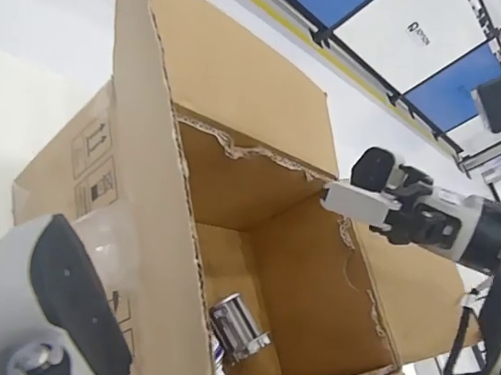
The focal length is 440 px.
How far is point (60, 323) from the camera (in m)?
0.086
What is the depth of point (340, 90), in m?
3.155
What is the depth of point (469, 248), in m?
0.314
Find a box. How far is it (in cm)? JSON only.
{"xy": [206, 134], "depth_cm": 37.8}
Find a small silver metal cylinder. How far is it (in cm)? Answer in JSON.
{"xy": [234, 327], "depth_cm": 46.1}
